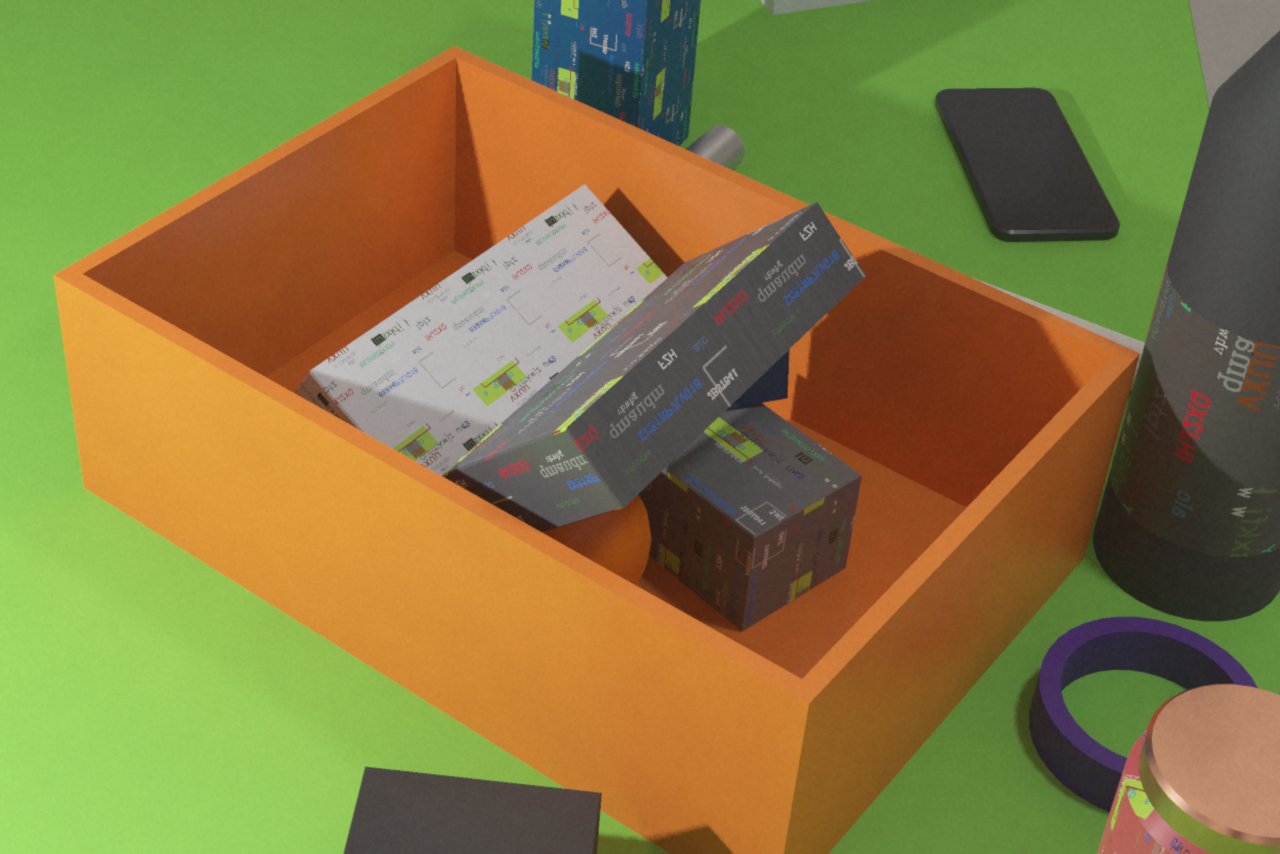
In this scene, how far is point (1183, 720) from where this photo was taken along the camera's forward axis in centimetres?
74.1

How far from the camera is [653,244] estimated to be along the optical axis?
3.360 feet

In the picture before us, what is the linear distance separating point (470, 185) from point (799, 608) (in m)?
0.303

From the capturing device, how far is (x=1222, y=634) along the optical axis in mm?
935

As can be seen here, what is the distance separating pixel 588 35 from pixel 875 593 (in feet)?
1.194

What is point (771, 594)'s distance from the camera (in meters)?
0.912

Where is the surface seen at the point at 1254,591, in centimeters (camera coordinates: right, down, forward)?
(27.3, 7.3, 93.4)

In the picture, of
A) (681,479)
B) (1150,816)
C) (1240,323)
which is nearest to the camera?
(1150,816)

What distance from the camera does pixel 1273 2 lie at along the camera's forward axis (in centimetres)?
286.1

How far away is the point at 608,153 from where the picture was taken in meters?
1.012

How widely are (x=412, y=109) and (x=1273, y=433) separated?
43.7 centimetres

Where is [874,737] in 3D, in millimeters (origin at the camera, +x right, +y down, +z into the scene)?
(90, 120, 809)

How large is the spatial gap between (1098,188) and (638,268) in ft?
1.101

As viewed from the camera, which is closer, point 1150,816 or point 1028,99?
point 1150,816

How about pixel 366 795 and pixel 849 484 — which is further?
pixel 849 484

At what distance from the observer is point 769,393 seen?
937 mm

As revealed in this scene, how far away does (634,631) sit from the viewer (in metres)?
0.764
